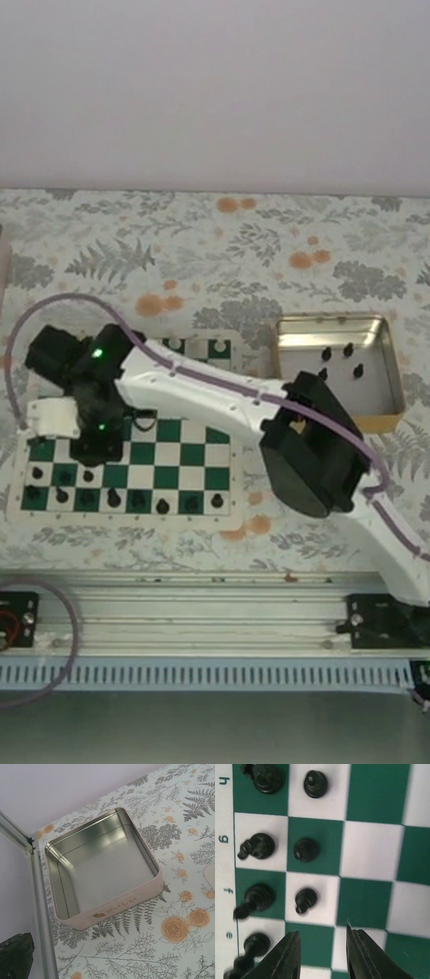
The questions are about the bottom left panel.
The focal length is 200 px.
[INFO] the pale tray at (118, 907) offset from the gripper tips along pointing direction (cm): 19.5
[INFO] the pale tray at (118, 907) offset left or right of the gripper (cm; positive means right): -0.8
